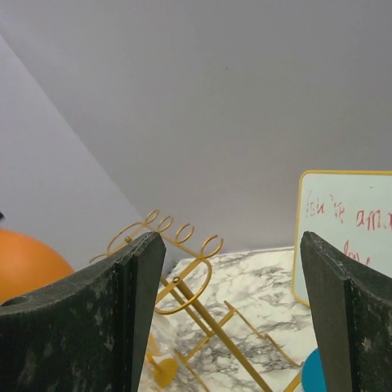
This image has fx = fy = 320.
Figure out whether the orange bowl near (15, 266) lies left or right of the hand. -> Left.
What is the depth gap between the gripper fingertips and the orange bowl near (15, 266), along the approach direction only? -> 5.8 cm.
